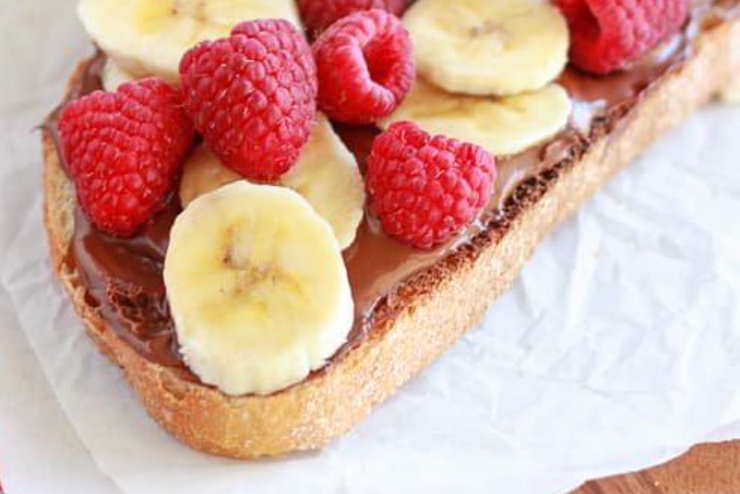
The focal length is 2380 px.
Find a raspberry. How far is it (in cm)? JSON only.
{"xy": [125, 152], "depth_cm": 35.6}
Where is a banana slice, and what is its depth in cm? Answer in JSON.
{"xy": [176, 5], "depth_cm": 38.6}
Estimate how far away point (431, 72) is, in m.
0.38
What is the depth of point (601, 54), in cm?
38.1
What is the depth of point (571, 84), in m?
0.38
